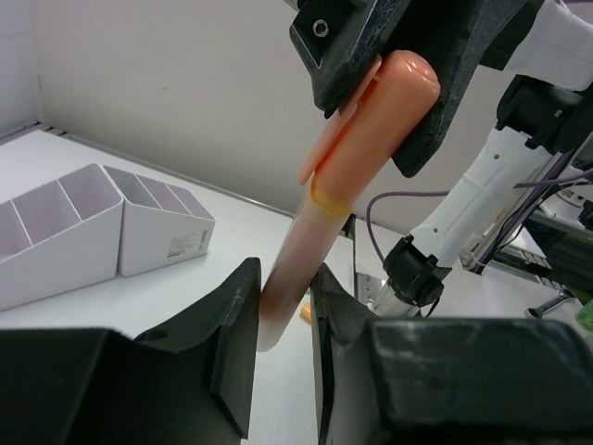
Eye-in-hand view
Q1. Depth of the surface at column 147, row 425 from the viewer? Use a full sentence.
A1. Measured from the camera, the surface at column 147, row 425 is 4.9 centimeters away.

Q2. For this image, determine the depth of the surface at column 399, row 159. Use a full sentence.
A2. The distance between the camera and the surface at column 399, row 159 comes out to 8.7 centimeters.

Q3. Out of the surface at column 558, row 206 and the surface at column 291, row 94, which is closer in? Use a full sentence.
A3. Comparing the surface at column 558, row 206 with the surface at column 291, row 94, the nearer to the camera is the surface at column 291, row 94.

